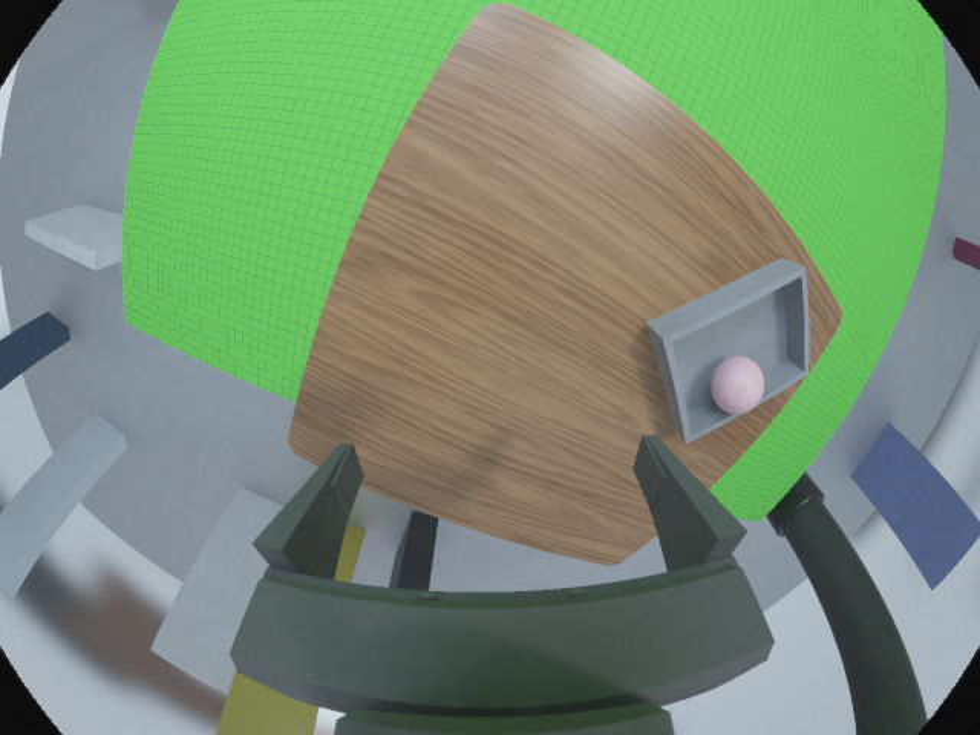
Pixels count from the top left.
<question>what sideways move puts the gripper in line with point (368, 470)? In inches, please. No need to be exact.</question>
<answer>Should be 4 inches left.</answer>
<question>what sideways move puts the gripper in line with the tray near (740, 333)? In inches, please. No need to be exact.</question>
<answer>Should be 7 inches right.</answer>
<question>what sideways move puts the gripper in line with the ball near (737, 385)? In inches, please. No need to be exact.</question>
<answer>Should be 6 inches right.</answer>
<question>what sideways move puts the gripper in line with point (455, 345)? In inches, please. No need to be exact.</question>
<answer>Should be 1 inch left.</answer>
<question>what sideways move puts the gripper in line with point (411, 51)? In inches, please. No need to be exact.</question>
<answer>Should be 2 inches left.</answer>
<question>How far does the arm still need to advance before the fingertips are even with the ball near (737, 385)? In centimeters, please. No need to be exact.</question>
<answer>Estimated 7 centimeters.</answer>
